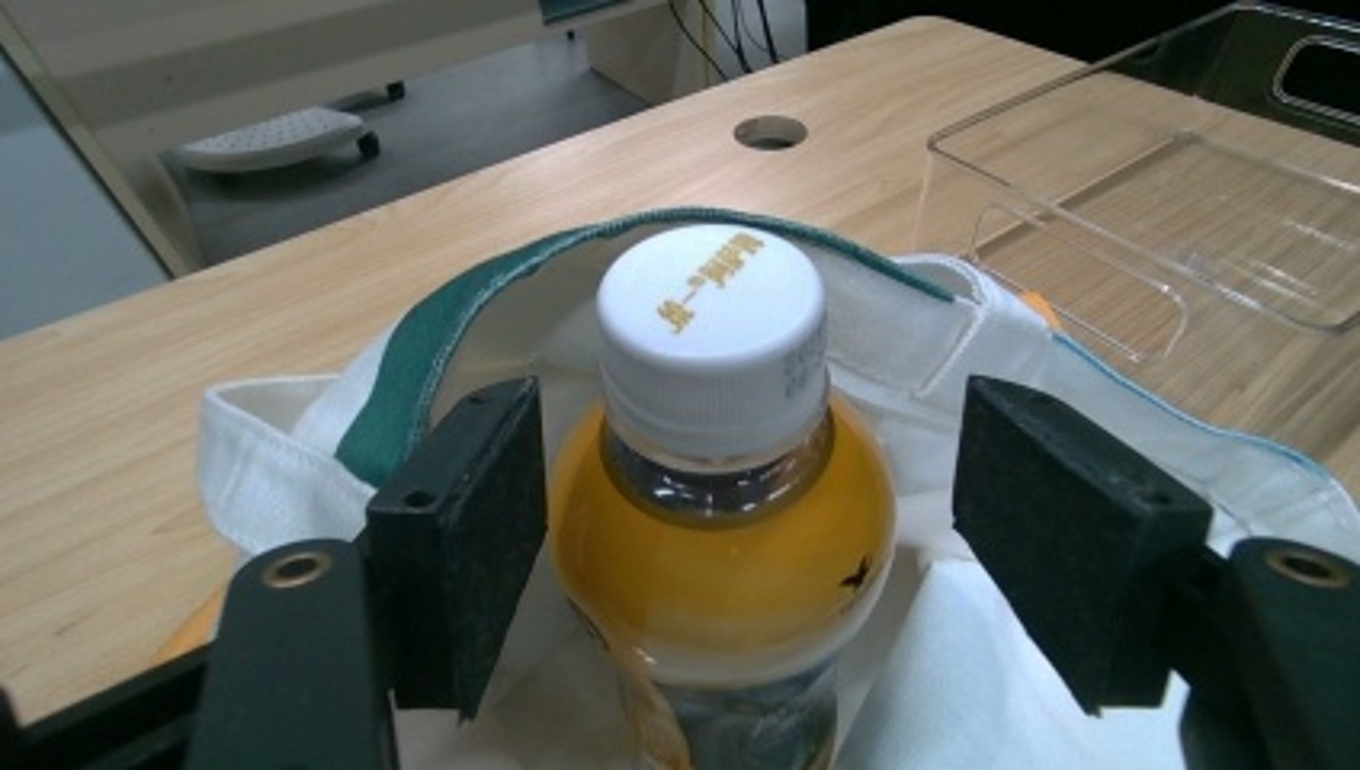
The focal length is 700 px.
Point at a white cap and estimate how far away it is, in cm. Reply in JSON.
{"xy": [710, 312], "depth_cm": 8.5}
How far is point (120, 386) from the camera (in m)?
0.331
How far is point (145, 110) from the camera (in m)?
1.130
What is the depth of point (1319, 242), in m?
0.352
